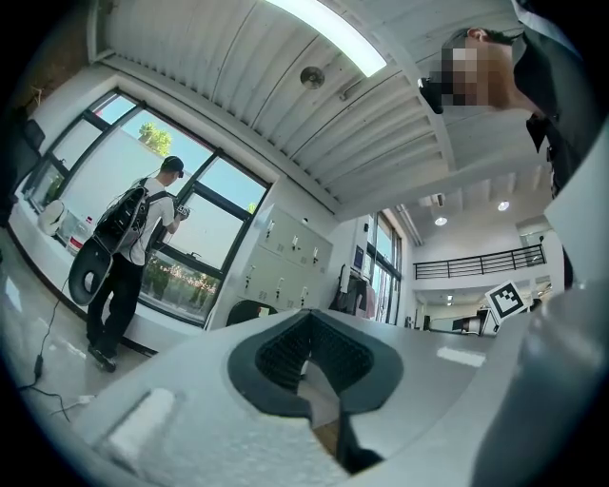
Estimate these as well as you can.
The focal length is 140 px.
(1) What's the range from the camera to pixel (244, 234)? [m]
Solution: I'd say 1.77 m.
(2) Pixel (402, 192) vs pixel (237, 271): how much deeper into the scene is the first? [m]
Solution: That's about 0.49 m.
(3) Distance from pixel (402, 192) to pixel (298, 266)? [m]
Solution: 1.65 m
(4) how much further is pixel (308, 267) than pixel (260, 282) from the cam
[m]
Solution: Around 0.36 m, I think.
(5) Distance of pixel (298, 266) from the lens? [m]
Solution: Maybe 1.39 m.
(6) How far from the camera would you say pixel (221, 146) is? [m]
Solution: It's 1.66 m away.
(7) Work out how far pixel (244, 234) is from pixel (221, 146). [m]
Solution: approx 1.32 m
